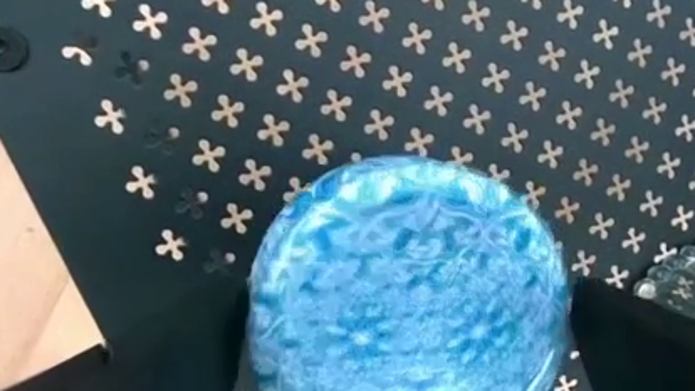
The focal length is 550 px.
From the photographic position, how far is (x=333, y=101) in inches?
5.15

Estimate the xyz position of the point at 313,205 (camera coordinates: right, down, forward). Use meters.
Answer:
(-0.006, 0.002, 0.093)

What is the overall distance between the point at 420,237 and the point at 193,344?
0.042 metres

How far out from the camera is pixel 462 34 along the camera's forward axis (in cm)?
13.4

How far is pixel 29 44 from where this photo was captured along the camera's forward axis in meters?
0.119

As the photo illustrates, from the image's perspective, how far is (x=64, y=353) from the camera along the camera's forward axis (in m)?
0.261

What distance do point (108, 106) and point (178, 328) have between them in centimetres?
6.6

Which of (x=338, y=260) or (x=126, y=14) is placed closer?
(x=338, y=260)

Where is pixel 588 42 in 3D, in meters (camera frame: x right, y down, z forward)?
(0.063, -0.040, 0.140)

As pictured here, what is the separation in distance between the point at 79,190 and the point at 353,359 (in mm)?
74

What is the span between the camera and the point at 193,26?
0.405 ft

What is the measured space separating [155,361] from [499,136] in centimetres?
10.1

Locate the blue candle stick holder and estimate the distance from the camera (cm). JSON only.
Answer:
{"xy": [408, 312], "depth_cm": 9.8}

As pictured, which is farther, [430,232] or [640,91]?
[640,91]

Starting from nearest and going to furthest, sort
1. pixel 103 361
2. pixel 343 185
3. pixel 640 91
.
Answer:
pixel 103 361 → pixel 343 185 → pixel 640 91

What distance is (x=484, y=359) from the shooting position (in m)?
0.101

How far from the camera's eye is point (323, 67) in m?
0.129

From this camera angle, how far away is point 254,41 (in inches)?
4.96
